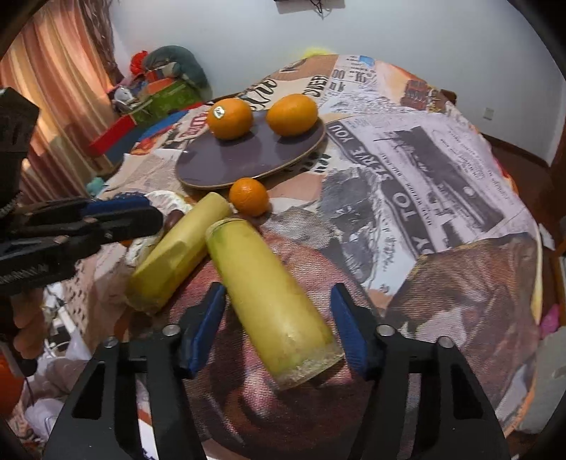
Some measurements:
the point at <282, 235> z distance from camera:
16.4 centimeters
depth to the point at <237, 395>:
9.4 centimeters
depth reading for the point at <213, 170>:
25.0 centimeters
the point at <221, 68> depth estimate:
126.9 centimeters
